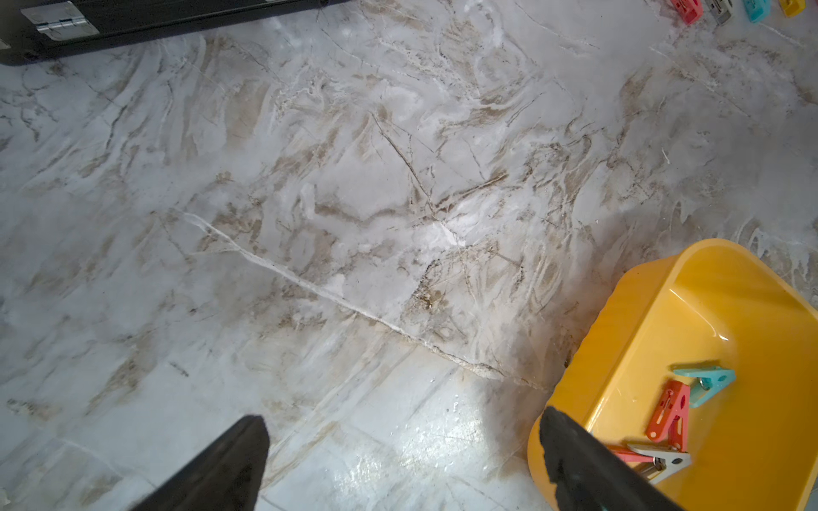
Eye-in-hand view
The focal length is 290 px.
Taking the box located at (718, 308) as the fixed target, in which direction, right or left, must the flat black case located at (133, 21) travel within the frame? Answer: Right
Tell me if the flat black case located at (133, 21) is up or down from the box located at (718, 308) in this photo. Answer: Up
